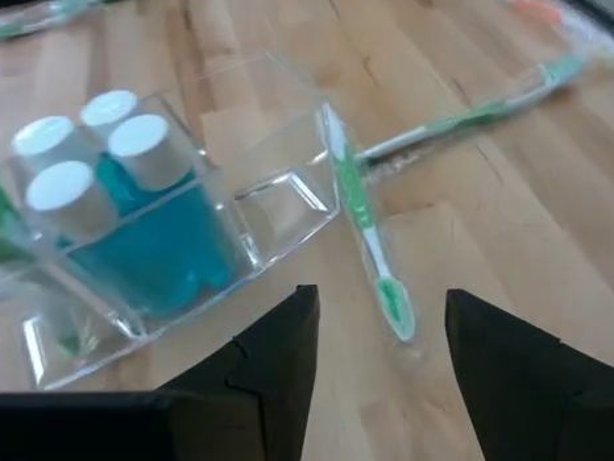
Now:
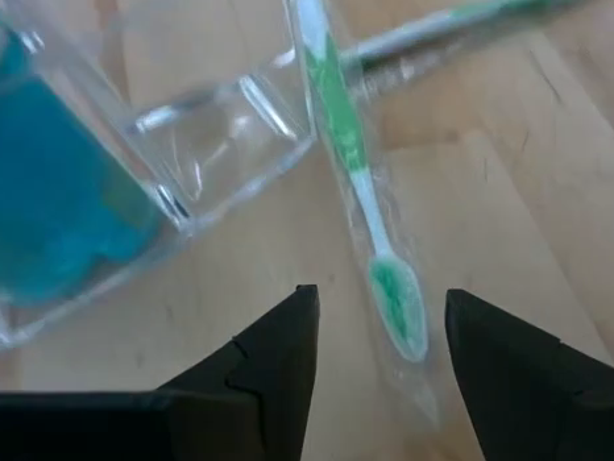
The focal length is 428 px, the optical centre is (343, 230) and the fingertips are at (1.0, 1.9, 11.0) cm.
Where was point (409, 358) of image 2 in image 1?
[403, 337]
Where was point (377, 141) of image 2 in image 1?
[380, 210]
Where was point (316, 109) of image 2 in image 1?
[340, 191]
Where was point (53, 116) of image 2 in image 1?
[202, 200]
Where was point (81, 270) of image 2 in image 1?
[193, 294]
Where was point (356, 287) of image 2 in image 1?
[368, 297]
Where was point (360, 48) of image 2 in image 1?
[367, 151]
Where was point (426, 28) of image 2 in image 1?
[409, 137]
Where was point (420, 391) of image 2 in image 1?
[410, 359]
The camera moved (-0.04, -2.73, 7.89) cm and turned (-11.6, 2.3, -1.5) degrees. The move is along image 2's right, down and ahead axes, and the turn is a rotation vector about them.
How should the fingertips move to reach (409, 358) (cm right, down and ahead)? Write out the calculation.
Match in image 1: (403, 337)
Lens distortion: small
Corrected for the turn = (403, 337) rotated by (11.6, -2.3, 1.5) degrees = (382, 249)
Parallax in y = 249 - 358 = -109 px
Pixels from centre = 249 - 230 = 19 px
Depth = (focal length · move down - pixels from centre · move ahead) / parallax = (428 · (-2.73) - 19 · 7.89) / (-109) = (-1168.44 - 149.91) / (-109) = -1318.35 / (-109) = 12.1 cm
Right of the camera = (x - centre x) · depth / focal length = (409 - 343) · 12.1 / 428 = 1.9 cm
Down from the camera = (y - centre y) · depth / focal length = (358 - 230) · 12.1 / 428 = 3.6 cm
Offset = (right, down, depth) - fingertips = (1.9, 3.6, 12.1) - (1.0, 1.9, 11.0) = (0.9, 1.7, 1.1) cm
Between the fingers? no
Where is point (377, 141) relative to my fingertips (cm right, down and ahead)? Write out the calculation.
Match in image 1: (380, 210)
Lens distortion: small
Corrected for the turn = (380, 210) rotated by (11.6, -2.3, 1.5) degrees = (365, 122)
Parallax in y = 122 - 141 = -19 px
Pixels from centre = 122 - 230 = -108 px
Depth = (focal length · move down - pixels from centre · move ahead) / parallax = (428 · (-2.73) - (-108) · 7.89) / (-19) = (-1168.44 - (-852.12)) / (-19) = -316.32 / (-19) = 16.6 cm
Right of the camera = (x - centre x) · depth / focal length = (377 - 343) · 16.6 / 428 = 1.3 cm
Down from the camera = (y - centre y) · depth / focal length = (141 - 230) · 16.6 / 428 = -3.5 cm
Offset = (right, down, depth) - fingertips = (1.3, -3.5, 16.6) - (1.0, 1.9, 11.0) = (0.3, -5.4, 5.6) cm
Between the fingers? no
